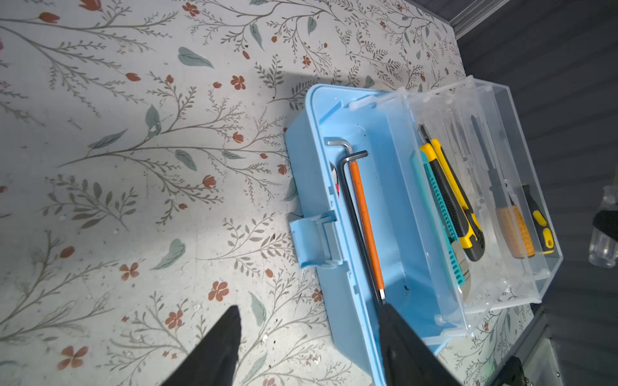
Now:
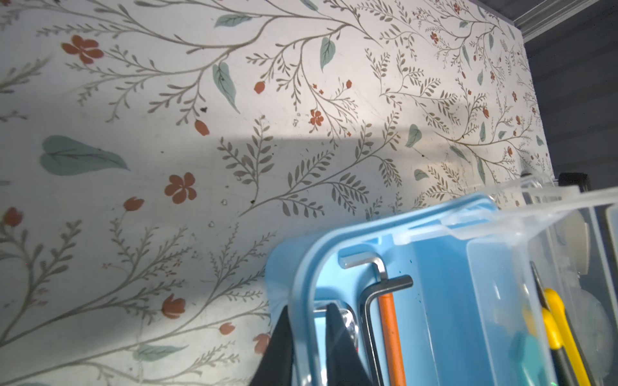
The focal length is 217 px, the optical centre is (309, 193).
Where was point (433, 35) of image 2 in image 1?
[381, 23]
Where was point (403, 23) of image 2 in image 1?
[360, 13]
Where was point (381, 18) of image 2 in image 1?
[345, 9]
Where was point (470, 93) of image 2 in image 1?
[410, 63]
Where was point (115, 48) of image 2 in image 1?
[204, 10]
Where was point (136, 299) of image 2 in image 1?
[221, 129]
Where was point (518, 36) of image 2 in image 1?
[450, 31]
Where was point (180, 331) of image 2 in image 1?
[242, 150]
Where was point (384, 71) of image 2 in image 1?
[348, 41]
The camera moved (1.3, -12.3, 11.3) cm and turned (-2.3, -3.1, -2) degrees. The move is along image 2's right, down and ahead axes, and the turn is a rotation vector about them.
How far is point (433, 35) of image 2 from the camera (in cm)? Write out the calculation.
In image 1: (381, 23)
Lens distortion: small, but non-square pixels can throw off triangulation
Estimated depth ≈ 27.3 cm
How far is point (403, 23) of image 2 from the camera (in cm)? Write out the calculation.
In image 1: (360, 13)
Lens distortion: small, but non-square pixels can throw off triangulation
Estimated depth ≈ 24.7 cm
